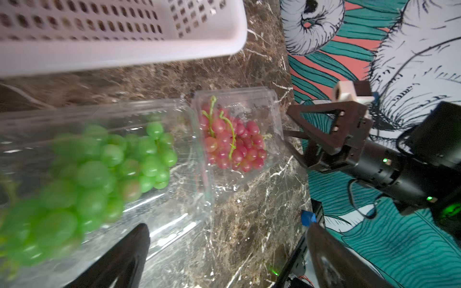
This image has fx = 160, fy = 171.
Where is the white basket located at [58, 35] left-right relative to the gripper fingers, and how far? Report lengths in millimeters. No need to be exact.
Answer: left: 159 mm
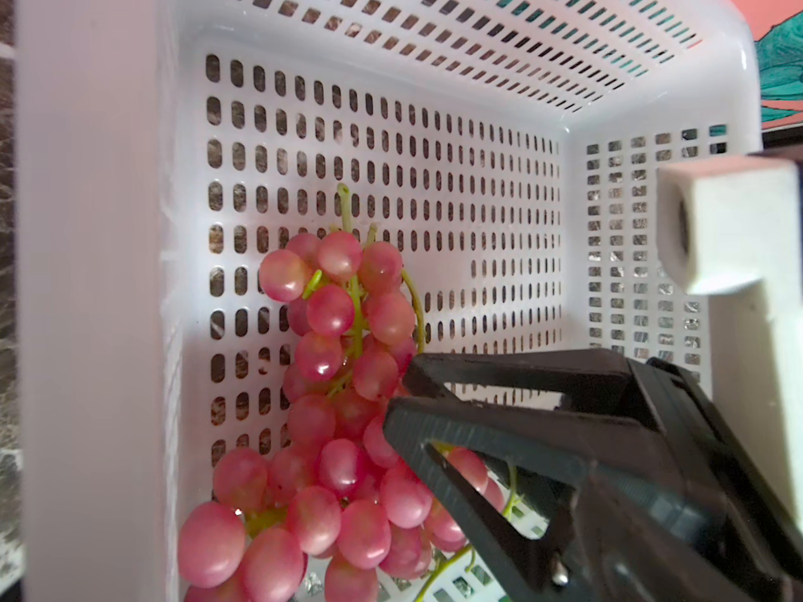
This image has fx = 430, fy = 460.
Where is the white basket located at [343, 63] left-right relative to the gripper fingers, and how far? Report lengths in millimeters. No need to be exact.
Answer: left: 10 mm
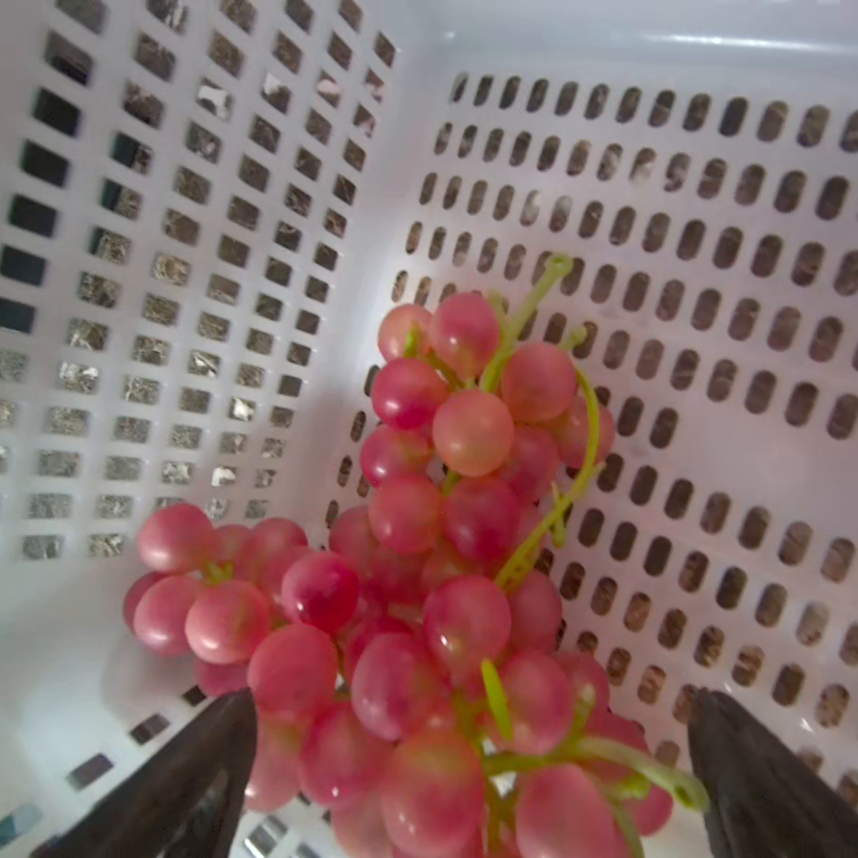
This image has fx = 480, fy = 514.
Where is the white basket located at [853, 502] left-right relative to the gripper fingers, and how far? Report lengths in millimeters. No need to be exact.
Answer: right: 93 mm
